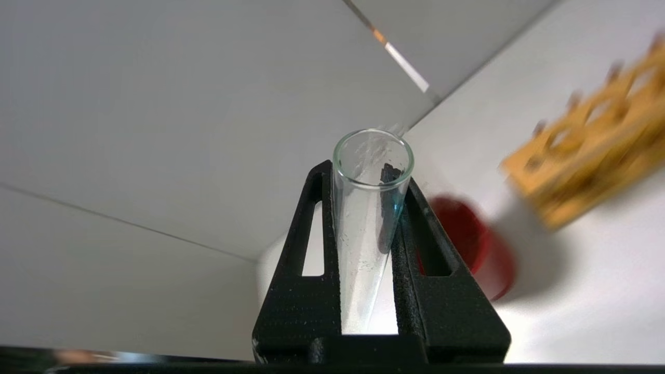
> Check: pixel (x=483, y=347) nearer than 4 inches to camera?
yes
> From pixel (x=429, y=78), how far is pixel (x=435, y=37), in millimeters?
Looks like 50 millimeters.
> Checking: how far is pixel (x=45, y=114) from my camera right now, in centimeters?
34.3 centimeters or so.
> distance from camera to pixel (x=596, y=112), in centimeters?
Around 22.8 centimeters.
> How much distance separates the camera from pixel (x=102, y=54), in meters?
That's 0.316 meters.
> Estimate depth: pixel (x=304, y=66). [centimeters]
Maybe 36.9 centimeters.
